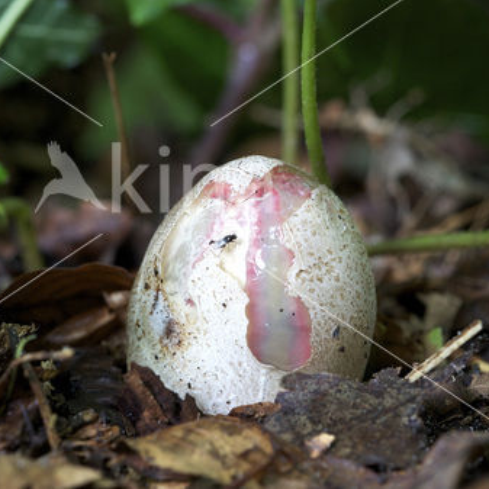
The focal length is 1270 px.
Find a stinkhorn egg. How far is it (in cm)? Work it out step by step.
Location: (253, 288)
Edge pixels: (154, 372), (346, 209)
Size in the image = √((346 - 154)² + (372 - 209)²) = 252 px
Actual size ≈ 4.2 cm
Distance = focal length · actual size / size in the image = 1270 · 4.2 / 252 = 21.2 cm
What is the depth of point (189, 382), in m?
0.21
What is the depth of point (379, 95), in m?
0.34
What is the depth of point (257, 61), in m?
0.34
